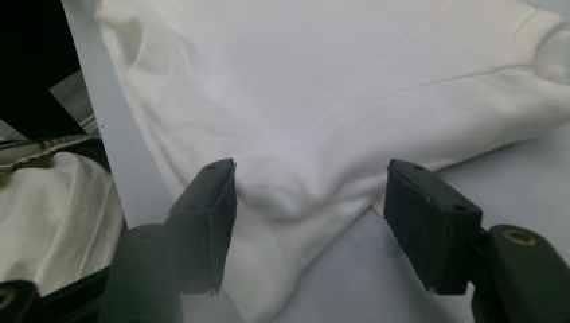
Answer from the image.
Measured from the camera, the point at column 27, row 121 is 410 millimeters away.
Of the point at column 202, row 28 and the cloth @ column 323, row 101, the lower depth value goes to the cloth @ column 323, row 101.
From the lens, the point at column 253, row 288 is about 112 millimeters away.
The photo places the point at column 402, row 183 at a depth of 81 millimeters.
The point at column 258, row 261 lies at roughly 117 millimeters from the camera.
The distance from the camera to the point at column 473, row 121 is 106 millimeters.
